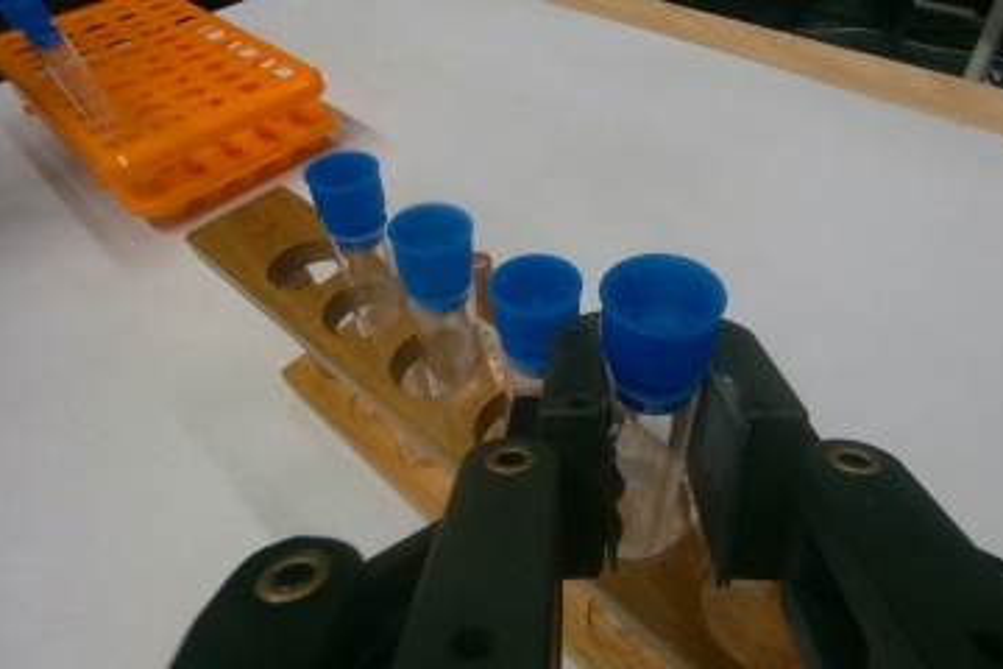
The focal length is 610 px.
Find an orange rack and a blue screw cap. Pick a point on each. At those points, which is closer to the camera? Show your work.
Orange rack: pixel (224, 118), depth ≈ 32.1 cm
Blue screw cap: pixel (430, 229), depth ≈ 12.2 cm
Comparison: 12.2 < 32.1
Answer: blue screw cap
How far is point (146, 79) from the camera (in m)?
0.356
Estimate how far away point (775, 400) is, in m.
0.076
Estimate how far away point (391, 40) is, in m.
0.487
